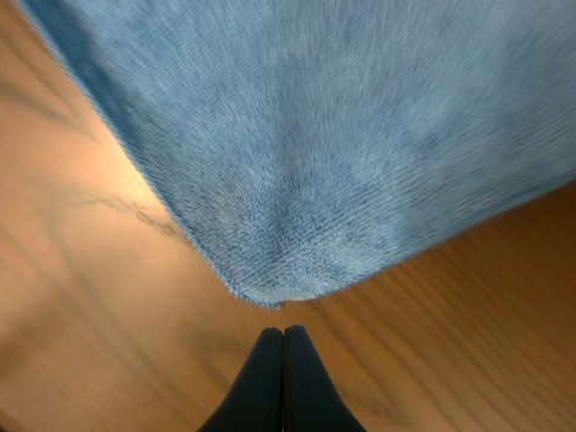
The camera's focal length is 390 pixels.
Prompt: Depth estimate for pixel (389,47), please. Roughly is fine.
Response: 13 centimeters

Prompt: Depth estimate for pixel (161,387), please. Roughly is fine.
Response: 20 centimeters

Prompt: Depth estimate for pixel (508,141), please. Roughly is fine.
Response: 13 centimeters

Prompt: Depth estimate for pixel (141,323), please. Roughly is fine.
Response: 19 centimeters

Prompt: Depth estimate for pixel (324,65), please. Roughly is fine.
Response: 14 centimeters

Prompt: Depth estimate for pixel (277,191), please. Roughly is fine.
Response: 15 centimeters

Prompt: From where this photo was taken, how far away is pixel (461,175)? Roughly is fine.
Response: 14 centimeters

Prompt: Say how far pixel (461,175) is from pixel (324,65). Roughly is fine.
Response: 6 centimeters

